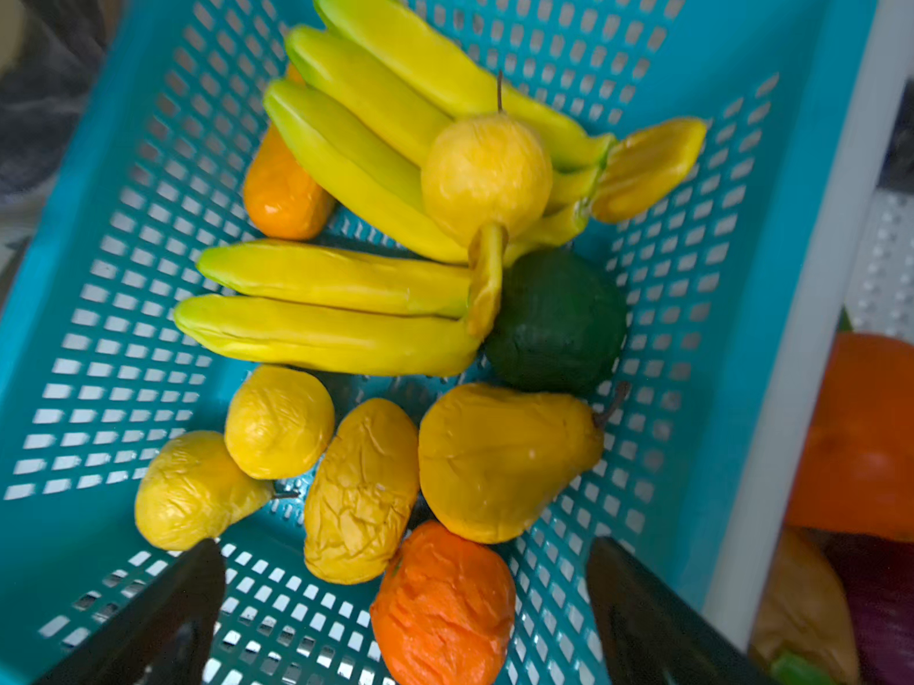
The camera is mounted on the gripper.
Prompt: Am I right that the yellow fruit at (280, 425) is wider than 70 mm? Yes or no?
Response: no

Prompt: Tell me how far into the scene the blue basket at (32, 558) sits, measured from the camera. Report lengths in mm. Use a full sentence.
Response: Judging by eye, the blue basket at (32, 558) is 174 mm from the camera.

